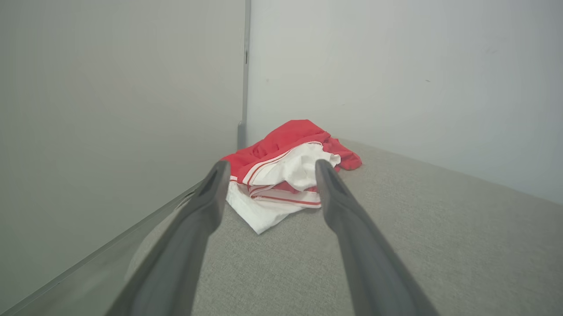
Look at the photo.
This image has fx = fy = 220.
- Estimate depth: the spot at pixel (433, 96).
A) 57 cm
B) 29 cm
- A
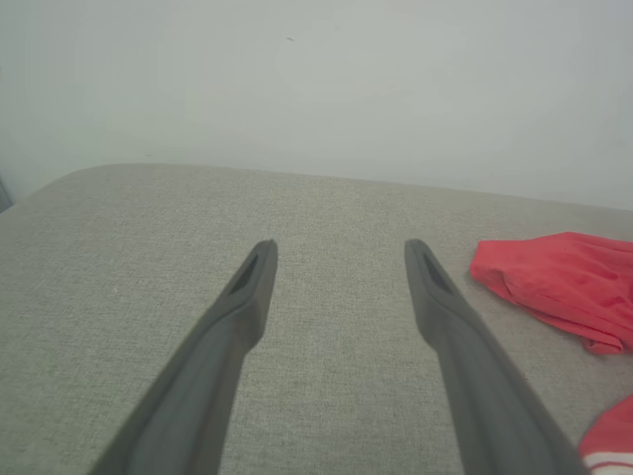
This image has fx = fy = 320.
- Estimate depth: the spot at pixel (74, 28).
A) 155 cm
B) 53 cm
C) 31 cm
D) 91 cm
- B
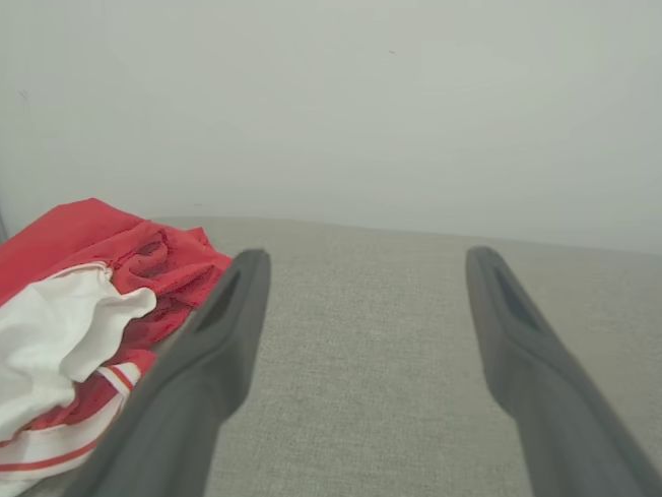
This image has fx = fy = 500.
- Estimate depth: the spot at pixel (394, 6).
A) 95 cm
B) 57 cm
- B
